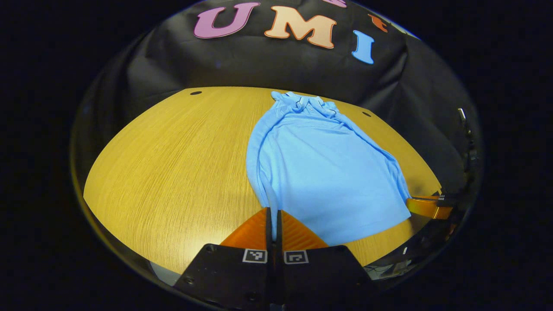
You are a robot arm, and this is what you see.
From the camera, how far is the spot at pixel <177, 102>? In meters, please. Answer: ~0.371 m.
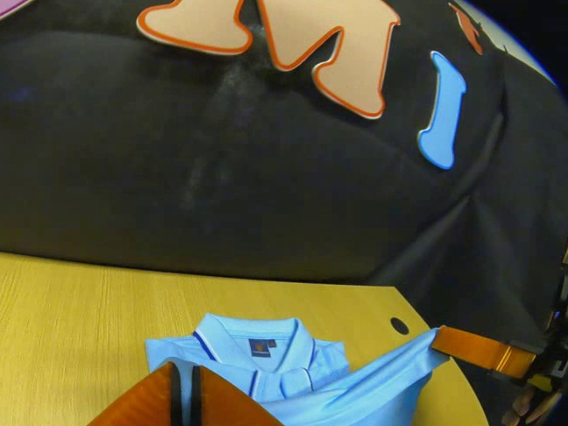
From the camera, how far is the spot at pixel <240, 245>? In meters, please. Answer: ~0.379 m.
